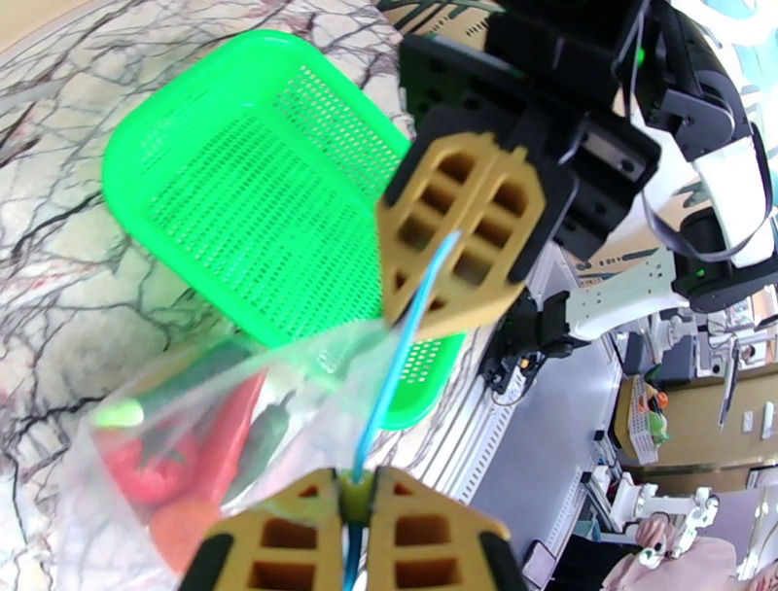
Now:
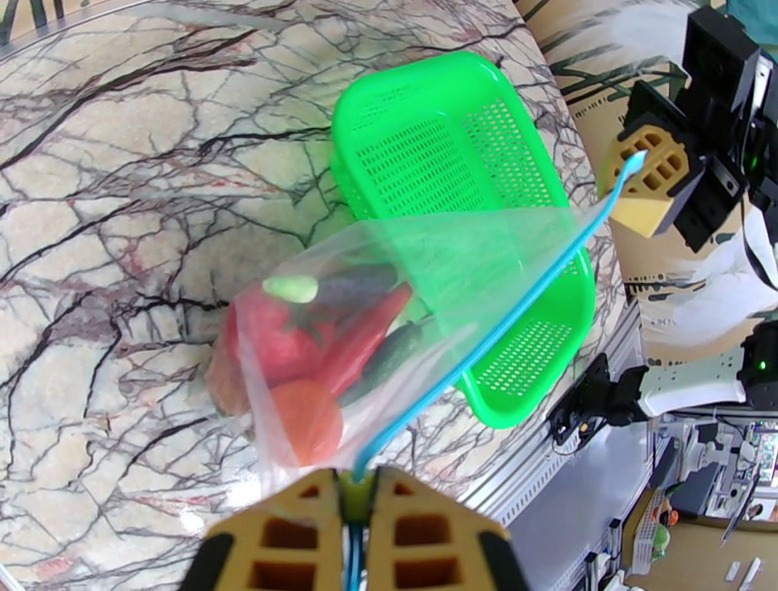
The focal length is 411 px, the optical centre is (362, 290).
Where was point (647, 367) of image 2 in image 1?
[568, 292]
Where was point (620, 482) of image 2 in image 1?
[589, 396]
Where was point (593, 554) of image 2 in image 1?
[587, 473]
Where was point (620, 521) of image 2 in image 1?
[604, 430]
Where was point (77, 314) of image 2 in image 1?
out of view
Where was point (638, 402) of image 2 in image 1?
[569, 334]
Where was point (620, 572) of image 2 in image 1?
[626, 474]
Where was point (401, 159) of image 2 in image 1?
[212, 175]
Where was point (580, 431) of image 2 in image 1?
[521, 368]
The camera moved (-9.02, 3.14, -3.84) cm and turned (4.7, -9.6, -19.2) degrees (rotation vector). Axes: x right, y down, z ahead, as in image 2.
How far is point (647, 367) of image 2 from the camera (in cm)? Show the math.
Match in image 1: (568, 292)
Lens distortion: too large to triangulate
Depth by eye ≈ 50.6 cm
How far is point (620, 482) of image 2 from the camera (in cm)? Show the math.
Match in image 1: (589, 396)
Lens distortion: too large to triangulate
Depth by eye ≈ 76.5 cm
